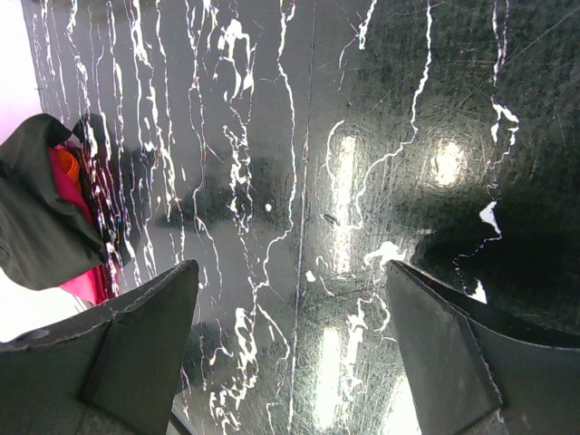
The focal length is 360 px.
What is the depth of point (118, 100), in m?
0.34
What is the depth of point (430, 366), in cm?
10.1
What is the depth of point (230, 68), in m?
0.21
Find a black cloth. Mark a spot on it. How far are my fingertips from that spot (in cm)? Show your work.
Where the fingertips would meet: pixel (289, 267), depth: about 14.9 cm
Black cloth: pixel (51, 245), depth: about 45.9 cm
Ahead = object depth - fingertip depth = 45.9 - 14.9 = 31.0 cm
Right of the fingertips: about -31.5 cm
Down from the fingertips: about 1.2 cm
Straight-line distance = sqrt(ahead^2 + right^2 + down^2) = sqrt(31.0^2 + (-31.5)^2 + 1.2^2) = 44.2 cm
